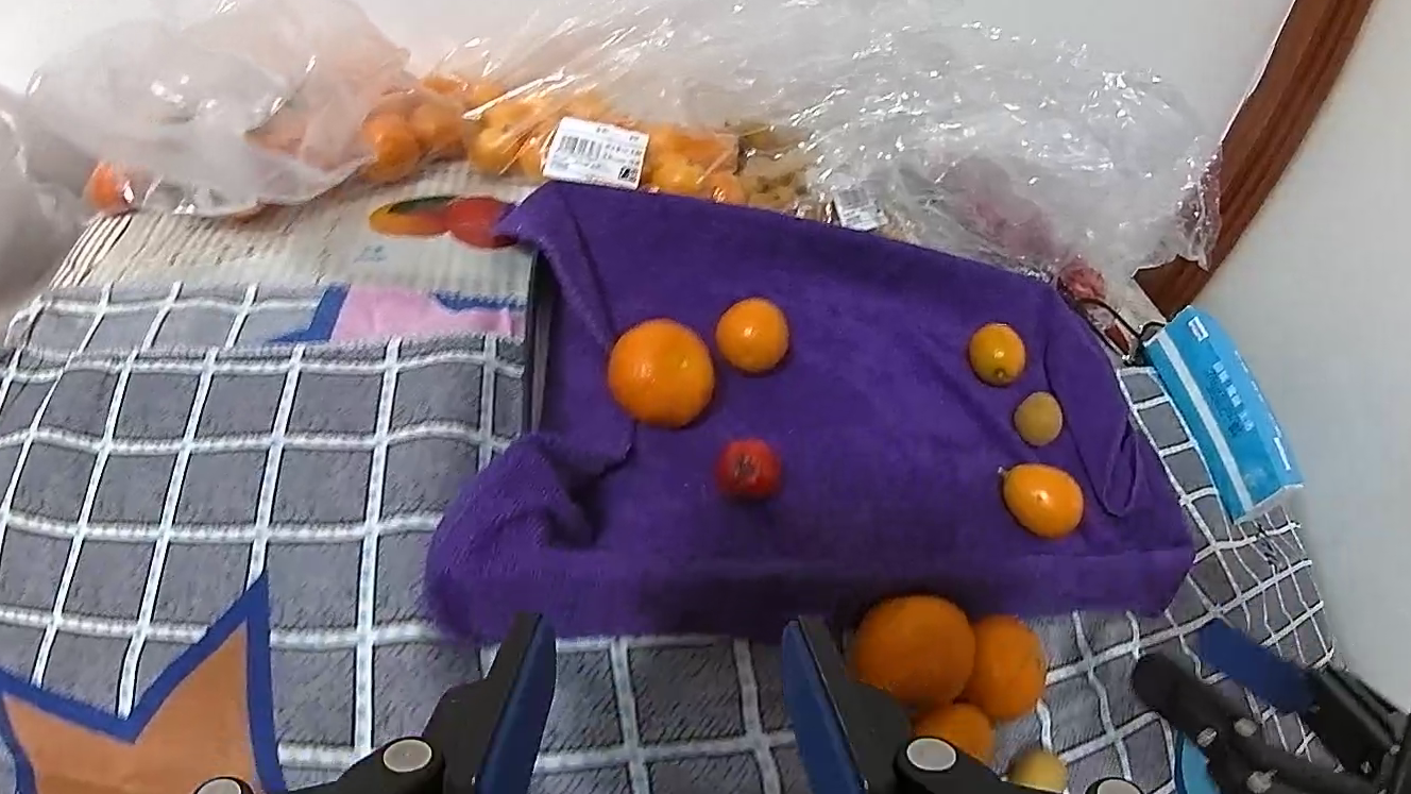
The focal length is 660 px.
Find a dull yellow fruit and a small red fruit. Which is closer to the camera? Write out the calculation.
Dull yellow fruit: pixel (1038, 418), depth: about 30.2 cm
Small red fruit: pixel (747, 466), depth: about 23.4 cm
Depths: 23.4 < 30.2
Closer: small red fruit
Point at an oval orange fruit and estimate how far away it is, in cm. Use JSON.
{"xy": [1043, 497], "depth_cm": 26.1}
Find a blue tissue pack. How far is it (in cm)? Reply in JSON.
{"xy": [1224, 397], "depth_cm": 33.7}
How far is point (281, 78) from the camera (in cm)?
18.3
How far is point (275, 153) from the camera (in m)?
0.234
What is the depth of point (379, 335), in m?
0.257
